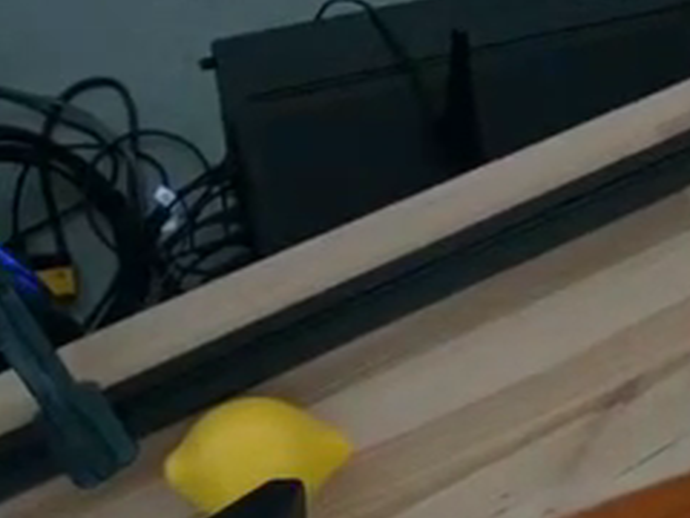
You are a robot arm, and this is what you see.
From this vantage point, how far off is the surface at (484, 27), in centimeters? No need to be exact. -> Roughly 77 cm from the viewpoint.
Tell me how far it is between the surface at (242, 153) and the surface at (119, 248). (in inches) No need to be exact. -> approx 18 in
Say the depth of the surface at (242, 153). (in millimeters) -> Looks like 749 mm.
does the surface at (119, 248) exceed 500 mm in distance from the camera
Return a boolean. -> true
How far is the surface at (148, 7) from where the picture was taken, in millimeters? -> Depth: 1287 mm.
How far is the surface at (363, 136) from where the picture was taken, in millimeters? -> The camera is 757 mm from the surface at (363, 136).
